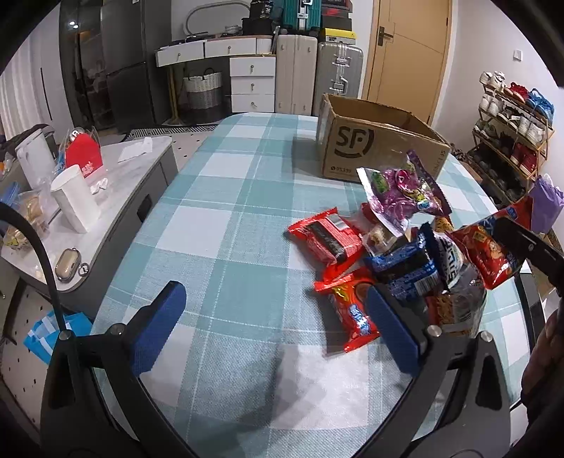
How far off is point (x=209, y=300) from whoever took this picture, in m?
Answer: Approx. 0.22 m
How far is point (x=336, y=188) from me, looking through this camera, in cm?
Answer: Approx. 37 cm
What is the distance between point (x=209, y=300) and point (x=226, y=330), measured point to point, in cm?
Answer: Approx. 4 cm
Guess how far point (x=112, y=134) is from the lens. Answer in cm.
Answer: Approx. 194 cm
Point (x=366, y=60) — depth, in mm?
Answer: Approx. 1729 mm
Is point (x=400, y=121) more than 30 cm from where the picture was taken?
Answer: Yes
